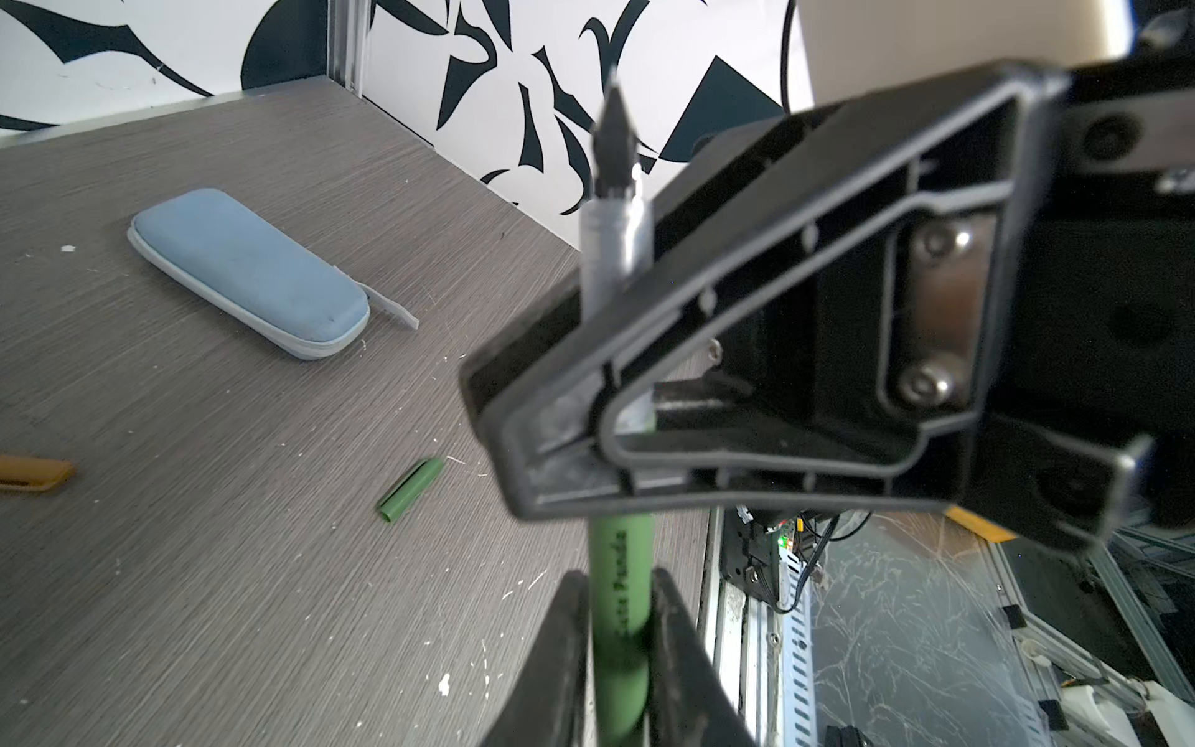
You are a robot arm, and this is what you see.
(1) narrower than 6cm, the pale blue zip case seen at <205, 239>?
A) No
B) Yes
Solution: A
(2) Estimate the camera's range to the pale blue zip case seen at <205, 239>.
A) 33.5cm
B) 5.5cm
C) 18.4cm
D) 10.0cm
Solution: A
